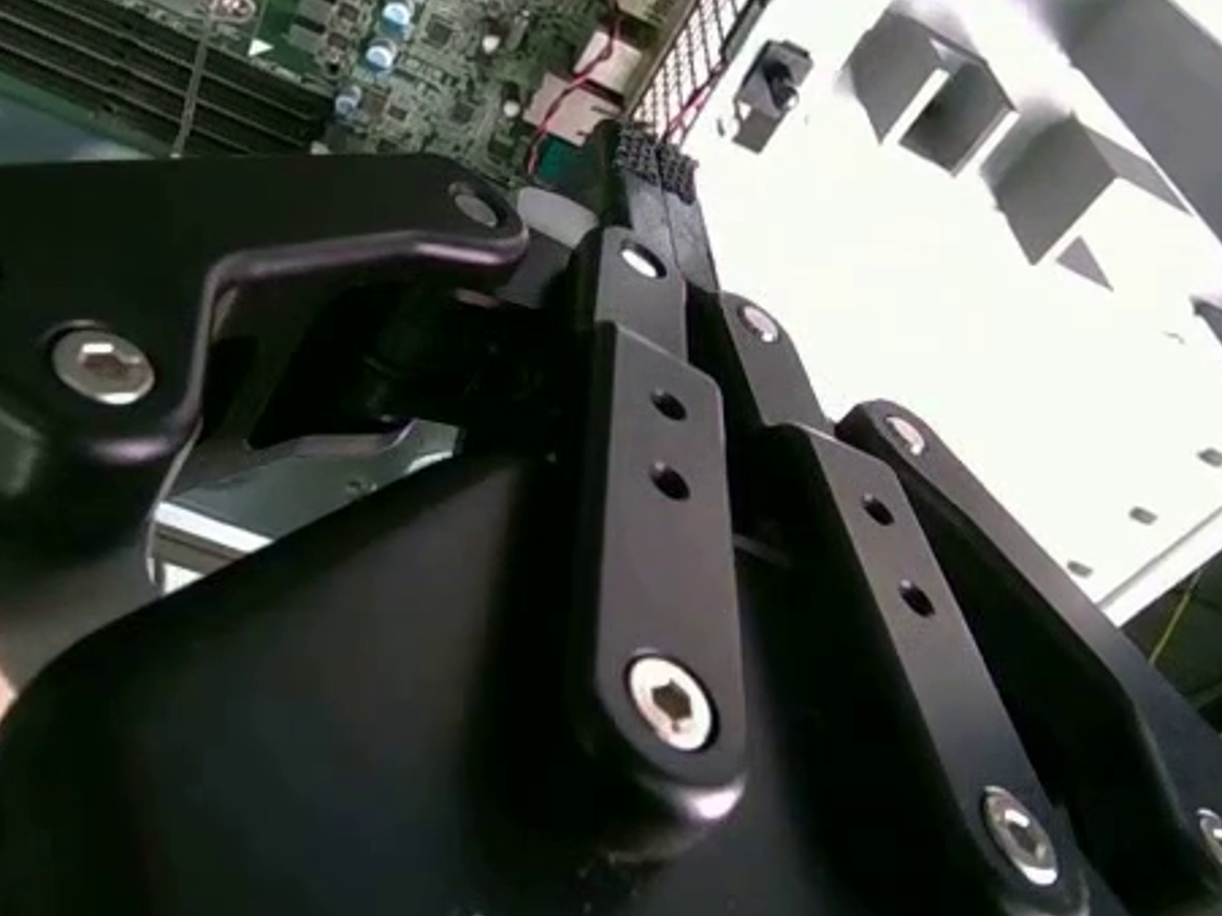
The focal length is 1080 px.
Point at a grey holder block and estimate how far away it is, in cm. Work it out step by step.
Position in the image: (957, 109)
Edges: (900, 144), (959, 44)
Size in the image = √((959 - 900)² + (144 - 44)²) = 116 px
True size ≈ 3.7 cm
Depth = focal length · true size / size in the image = 1080 · 3.7 / 116 = 34.4 cm
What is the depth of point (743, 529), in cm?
11.2
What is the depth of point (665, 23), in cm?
30.4
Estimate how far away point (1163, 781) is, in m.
0.094
